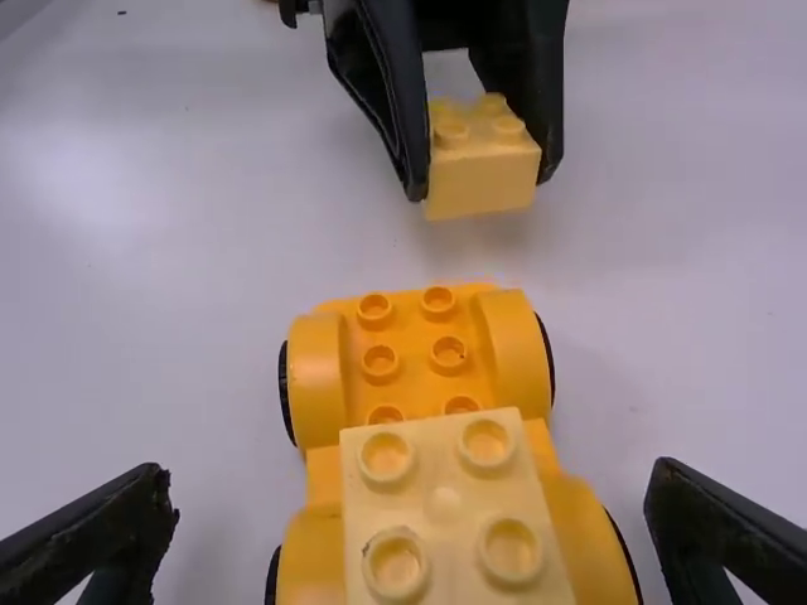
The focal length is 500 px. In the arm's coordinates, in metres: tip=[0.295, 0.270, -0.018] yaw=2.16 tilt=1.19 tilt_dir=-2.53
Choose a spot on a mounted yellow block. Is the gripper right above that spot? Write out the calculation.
Mounted yellow block: at (440, 499)
Spot straight below the gripper: (408, 489)
Offset right in the image ≈ 0.006 m
Offset up in the image ≈ -0.009 m
Image right, in the arm's axes = (cos(yaw), sin(yaw)) = (cos(2.16), sin(2.16)) = (-0.556, 0.831)
Image up, in the arm's axes = (-sin(yaw), cos(yaw)) = (-0.831, -0.556)
Move = offset right · image right + offset up · image up = 0.006 · (-0.556, 0.831) + (-0.009) · (-0.831, -0.556) = (0.004, 0.010) m
Target = tip + move = (0.295, 0.270) + (0.004, 0.010) = (0.299, 0.280) m
Length of the move = √(0.004² + 0.010²) = 0.011 m
Lined up (within 0.02 m)? 0.011 < 0.02, so yes
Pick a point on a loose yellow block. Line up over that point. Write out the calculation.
Loose yellow block: at (481, 183)
Spot straight below the gripper: (408, 489)
Offset right in the image ≈ 0.021 m
Offset up in the image ≈ 0.080 m
Image right, in the arm's axes = (cos(yaw), sin(yaw)) = (cos(2.16), sin(2.16)) = (-0.556, 0.831)
Image up, in the arm's axes = (-sin(yaw), cos(yaw)) = (-0.831, -0.556)
Move = offset right · image right + offset up · image up = 0.021 · (-0.556, 0.831) + 0.080 · (-0.831, -0.556) = (-0.078, -0.027) m
Target = tip + move = (0.295, 0.270) + (-0.078, -0.027) = (0.217, 0.243) m
Length of the move = √((-0.078)² + (-0.027)²) = 0.083 m
Lined up to begin with (within 0.02 m)? 0.083 ≥ 0.02, so no
